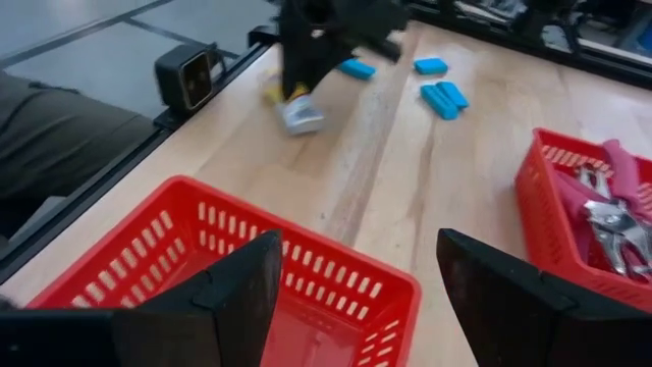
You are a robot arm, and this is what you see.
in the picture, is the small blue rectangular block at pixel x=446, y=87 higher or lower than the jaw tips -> In the picture, the small blue rectangular block at pixel x=446, y=87 appears higher than the jaw tips.
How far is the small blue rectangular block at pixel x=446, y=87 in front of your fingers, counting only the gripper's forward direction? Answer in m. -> Looking down the gripper's axis, the fingertips are behind the small blue rectangular block at pixel x=446, y=87 by 0.339 meters.
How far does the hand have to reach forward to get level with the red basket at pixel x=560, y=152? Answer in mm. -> Only counting the approach direction, the red basket at pixel x=560, y=152 is forward of the fingertip plane by 195 millimeters.
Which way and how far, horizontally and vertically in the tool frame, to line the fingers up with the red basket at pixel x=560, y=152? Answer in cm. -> Aligning the claw with the red basket at pixel x=560, y=152 in the gripper's frame takes 20.3 centimeters right and 2.1 centimeters down.
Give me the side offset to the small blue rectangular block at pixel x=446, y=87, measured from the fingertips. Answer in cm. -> Relative to the jaws, the side-to-side position of the small blue rectangular block at pixel x=446, y=87 is 14.1 centimeters right.
